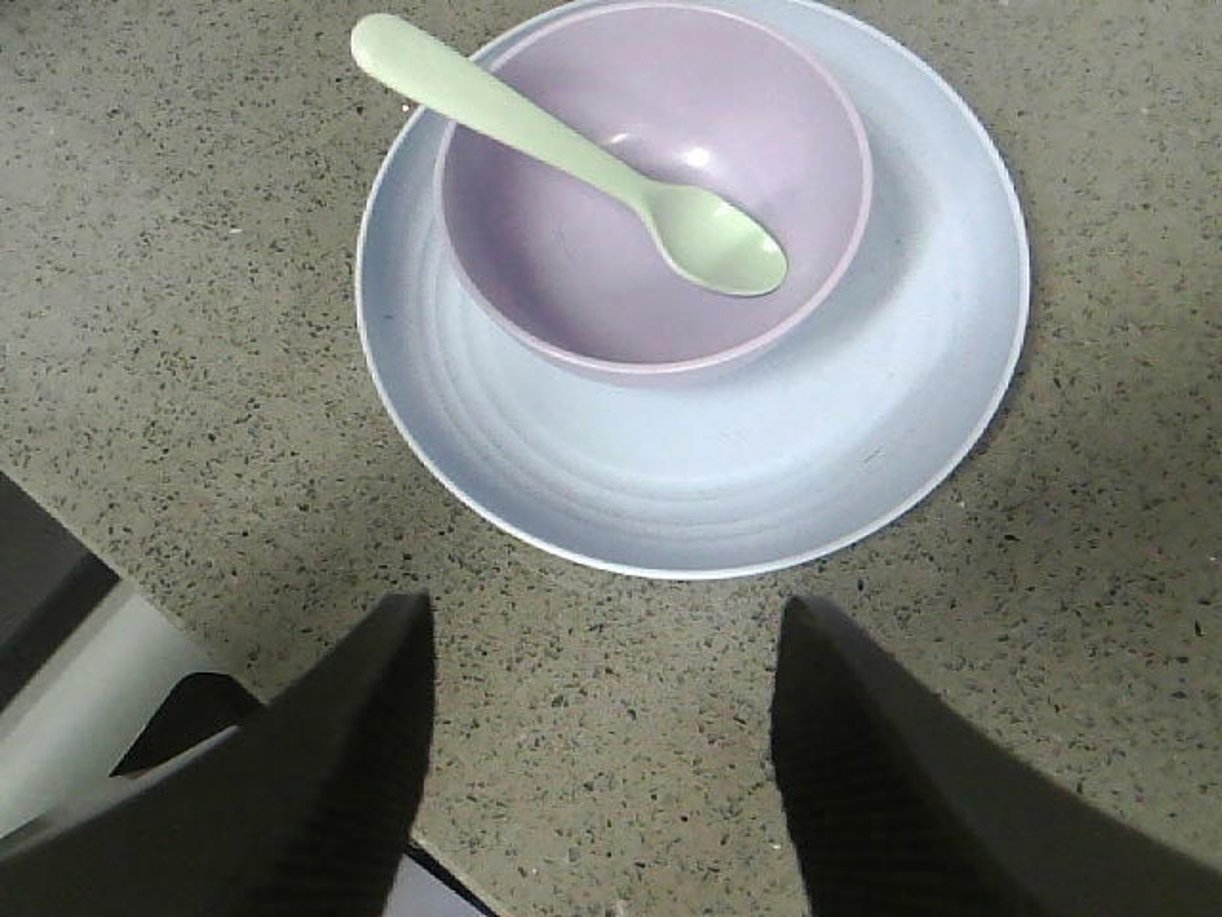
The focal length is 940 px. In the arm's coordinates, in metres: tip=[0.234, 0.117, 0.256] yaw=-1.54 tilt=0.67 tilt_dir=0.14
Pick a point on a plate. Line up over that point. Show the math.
Plate: at (760, 469)
Spot straight below the gripper: (646, 692)
Gap right in the picture ≈ 0.038 m
Gap up in the picture ≈ 0.072 m
Picture right, in the arm's axes = (cos(yaw), sin(yaw)) = (cos(-1.54), sin(-1.54)) = (0.031, -1.000)
Picture up, in the arm's axes = (-sin(yaw), cos(yaw)) = (1.000, 0.031)
Move = gap right · picture right + gap up · picture up = 0.038 · (0.031, -1.000) + 0.072 · (1.000, 0.031) = (0.073, -0.036) m
Goal = tip + move = (0.234, 0.117) + (0.073, -0.036) = (0.307, 0.081) m
Distance to move = √(0.073² + (-0.036)²) = 0.081 m
Lined up to begin with (within 0.02 m)? 0.081 ≥ 0.02, so no
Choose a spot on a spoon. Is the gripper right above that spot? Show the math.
Spoon: at (715, 247)
Spot straight below the gripper: (646, 692)
Gap right in the picture ≈ 0.024 m
Gap up in the picture ≈ 0.148 m
Picture right, in the arm's axes = (cos(yaw), sin(yaw)) = (cos(-1.54), sin(-1.54)) = (0.031, -1.000)
Picture up, in the arm's axes = (-sin(yaw), cos(yaw)) = (1.000, 0.031)
Move = gap right · picture right + gap up · picture up = 0.024 · (0.031, -1.000) + 0.148 · (1.000, 0.031) = (0.149, -0.019) m
Goal = tip + move = (0.234, 0.117) + (0.149, -0.019) = (0.383, 0.098) m
Distance to move = √(0.149² + (-0.019)²) = 0.150 m
Lined up (within 0.02 m)? 0.150 ≥ 0.02, so no
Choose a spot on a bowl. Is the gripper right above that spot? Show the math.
Bowl: at (701, 96)
Spot straight below the gripper: (646, 692)
Gap right in the picture ≈ 0.019 m
Gap up in the picture ≈ 0.202 m
Picture right, in the arm's axes = (cos(yaw), sin(yaw)) = (cos(-1.54), sin(-1.54)) = (0.031, -1.000)
Picture up, in the arm's axes = (-sin(yaw), cos(yaw)) = (1.000, 0.031)
Move = gap right · picture right + gap up · picture up = 0.019 · (0.031, -1.000) + 0.202 · (1.000, 0.031) = (0.203, -0.013) m
Goal = tip + move = (0.234, 0.117) + (0.203, -0.013) = (0.437, 0.104) m
Distance to move = √(0.203² + (-0.013)²) = 0.203 m
Lined up (within 0.02 m)? 0.203 ≥ 0.02, so no
